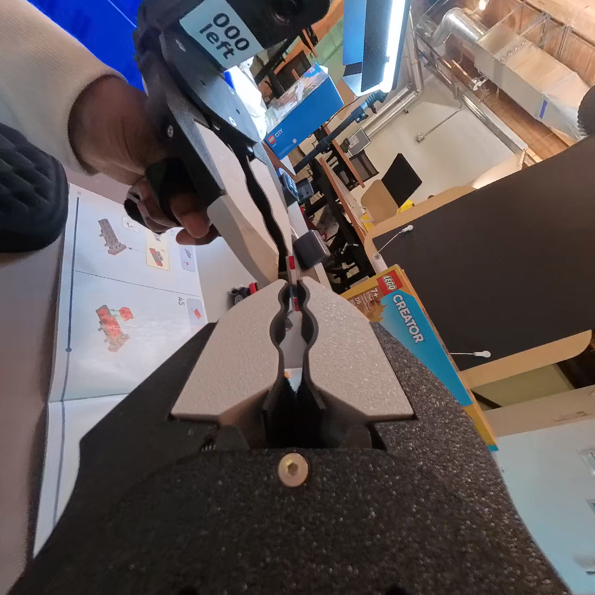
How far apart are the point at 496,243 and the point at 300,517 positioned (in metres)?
0.540

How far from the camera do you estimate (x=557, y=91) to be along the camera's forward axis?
8.012 feet

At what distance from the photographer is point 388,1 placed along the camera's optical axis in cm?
56.7

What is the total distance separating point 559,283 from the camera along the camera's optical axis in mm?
391

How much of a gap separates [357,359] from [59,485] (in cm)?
18.8

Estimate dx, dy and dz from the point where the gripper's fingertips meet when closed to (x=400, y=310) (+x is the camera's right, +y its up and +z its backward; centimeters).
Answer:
(15.4, -2.8, -22.4)

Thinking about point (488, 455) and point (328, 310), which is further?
point (328, 310)

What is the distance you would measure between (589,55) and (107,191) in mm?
4853

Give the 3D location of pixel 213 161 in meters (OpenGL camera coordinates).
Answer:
(-0.042, 0.068, -0.124)

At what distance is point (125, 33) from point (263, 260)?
1.048 ft

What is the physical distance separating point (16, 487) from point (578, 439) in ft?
16.370

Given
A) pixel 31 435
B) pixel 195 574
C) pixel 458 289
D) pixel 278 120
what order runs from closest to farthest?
pixel 195 574
pixel 31 435
pixel 458 289
pixel 278 120

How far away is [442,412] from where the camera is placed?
65 mm

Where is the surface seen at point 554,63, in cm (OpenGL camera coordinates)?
(259.4, 235.9, -251.9)

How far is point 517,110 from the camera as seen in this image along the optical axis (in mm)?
3712

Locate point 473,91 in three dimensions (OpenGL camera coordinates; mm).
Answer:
(2632, 3087, -3742)

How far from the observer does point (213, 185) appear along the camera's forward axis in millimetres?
120

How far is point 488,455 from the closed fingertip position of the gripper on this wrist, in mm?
108

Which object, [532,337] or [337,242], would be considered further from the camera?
[337,242]

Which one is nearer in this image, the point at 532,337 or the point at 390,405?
the point at 390,405

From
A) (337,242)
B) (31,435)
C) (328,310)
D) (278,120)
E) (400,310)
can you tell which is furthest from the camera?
(337,242)

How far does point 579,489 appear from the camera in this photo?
9.926ft

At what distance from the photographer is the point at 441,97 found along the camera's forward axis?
4.747 m

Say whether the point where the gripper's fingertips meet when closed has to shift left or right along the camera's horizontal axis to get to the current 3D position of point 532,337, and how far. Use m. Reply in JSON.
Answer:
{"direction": "right", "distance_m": 0.363}

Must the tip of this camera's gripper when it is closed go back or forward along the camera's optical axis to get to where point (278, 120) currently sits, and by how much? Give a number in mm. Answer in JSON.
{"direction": "forward", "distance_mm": 562}

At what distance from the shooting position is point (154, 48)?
12.8 cm

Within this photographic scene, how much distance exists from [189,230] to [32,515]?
0.171 metres
